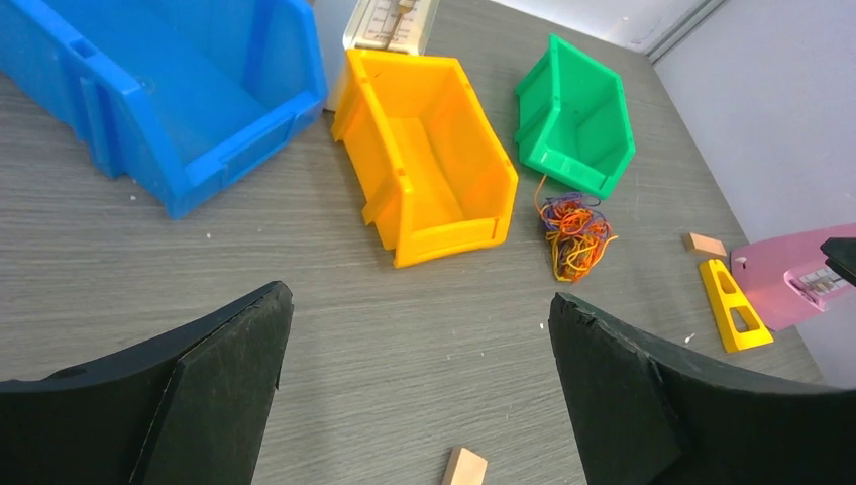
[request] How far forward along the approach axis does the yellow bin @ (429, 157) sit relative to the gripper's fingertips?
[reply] The approach depth from the fingertips to the yellow bin @ (429, 157) is about 11.0 in.
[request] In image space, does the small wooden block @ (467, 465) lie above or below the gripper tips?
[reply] In the image, the small wooden block @ (467, 465) is below the gripper tips.
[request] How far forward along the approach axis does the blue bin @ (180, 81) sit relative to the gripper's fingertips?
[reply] The approach depth from the fingertips to the blue bin @ (180, 81) is about 9.9 in.
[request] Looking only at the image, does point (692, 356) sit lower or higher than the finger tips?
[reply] Point (692, 356) is lower in the image.
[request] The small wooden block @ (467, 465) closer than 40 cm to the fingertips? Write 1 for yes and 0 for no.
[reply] 1
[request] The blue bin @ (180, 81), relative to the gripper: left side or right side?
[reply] Relative to the gripper, the blue bin @ (180, 81) is on the left.
